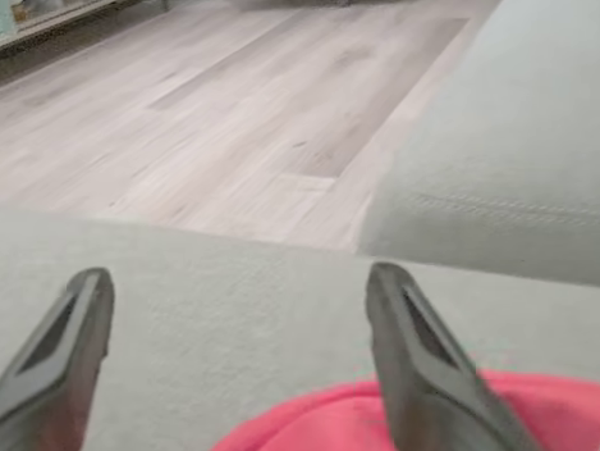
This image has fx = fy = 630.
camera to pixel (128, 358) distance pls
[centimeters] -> The depth is 30.1 cm.
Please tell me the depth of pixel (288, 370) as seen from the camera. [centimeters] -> Approximately 28.3 cm.
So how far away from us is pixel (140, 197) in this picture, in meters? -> Depth: 1.299 m.
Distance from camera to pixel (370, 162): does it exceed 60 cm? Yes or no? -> Yes.
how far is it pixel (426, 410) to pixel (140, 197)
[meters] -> My estimate is 1.267 m.
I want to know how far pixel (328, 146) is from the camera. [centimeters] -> About 142.5 cm from the camera.
